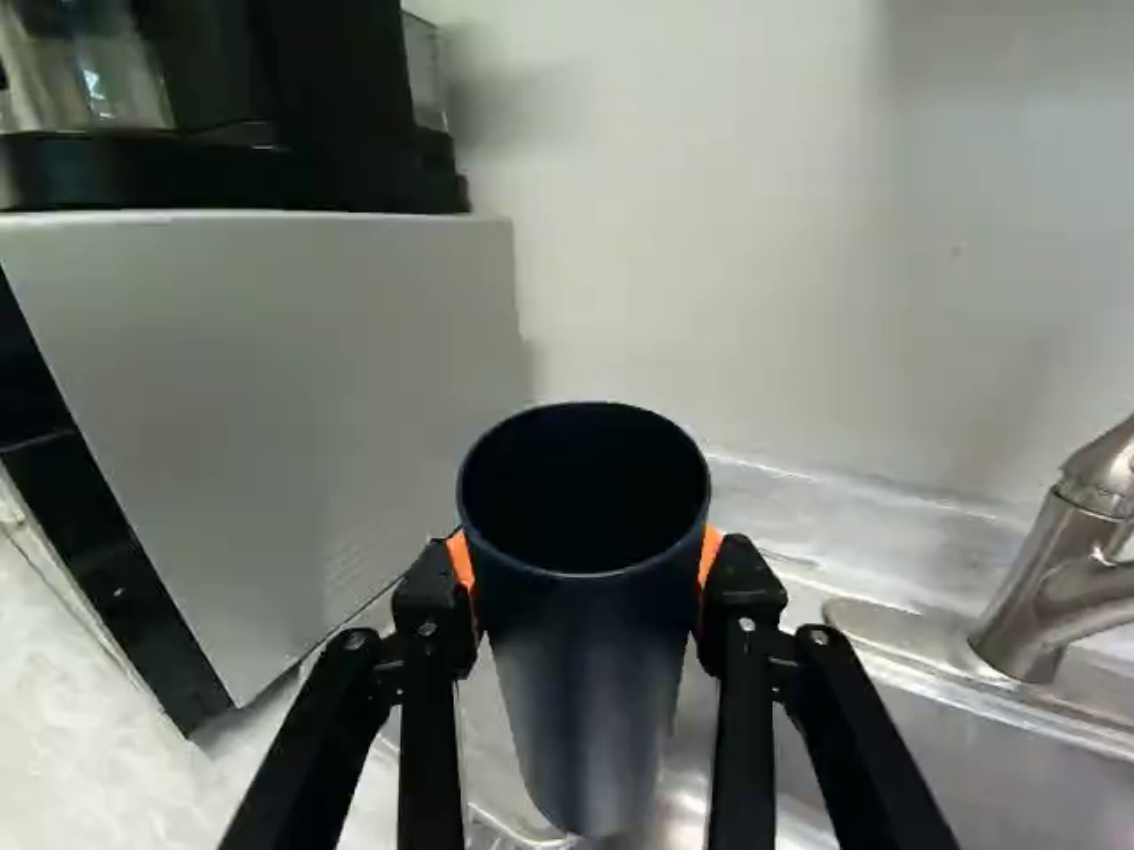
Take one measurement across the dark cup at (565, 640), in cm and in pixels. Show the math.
Actual span ≈ 16.4 cm
Endpoints: (545, 814), (594, 403)
Span in the image = √((594 - 545)² + (814 - 403)²) = 414 px
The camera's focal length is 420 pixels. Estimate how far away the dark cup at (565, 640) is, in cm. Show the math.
Distance = focal length × actual span / span in the image = 420 × 16.4 / 414 = 16.6 cm
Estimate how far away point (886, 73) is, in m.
0.309
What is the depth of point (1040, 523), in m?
0.284
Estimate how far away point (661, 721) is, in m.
0.142
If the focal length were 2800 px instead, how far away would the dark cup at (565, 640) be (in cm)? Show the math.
Distance = focal length × actual span / span in the image = 2800 × 16.4 / 414 = 110.9 cm
